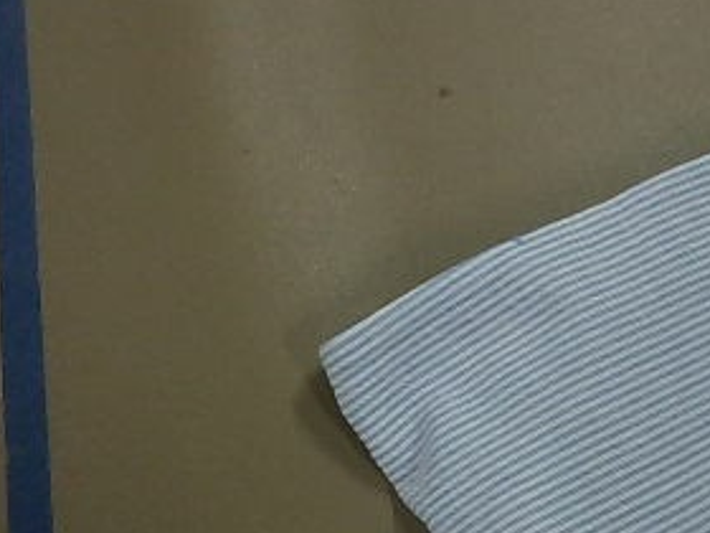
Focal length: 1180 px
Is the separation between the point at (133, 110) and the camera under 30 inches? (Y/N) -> Y
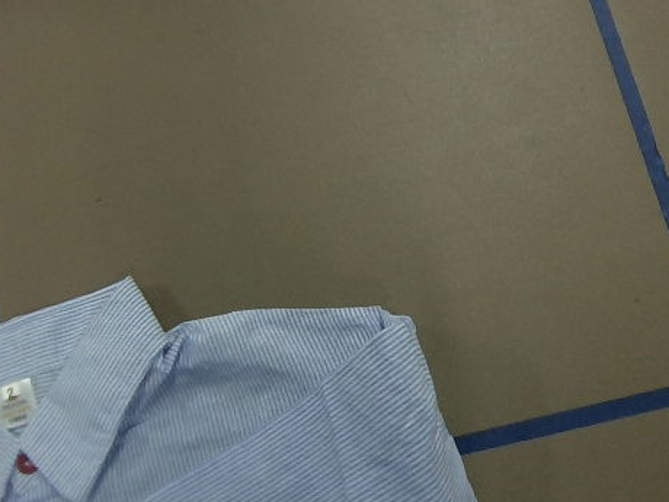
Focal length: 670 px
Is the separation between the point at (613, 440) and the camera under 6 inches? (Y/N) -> N
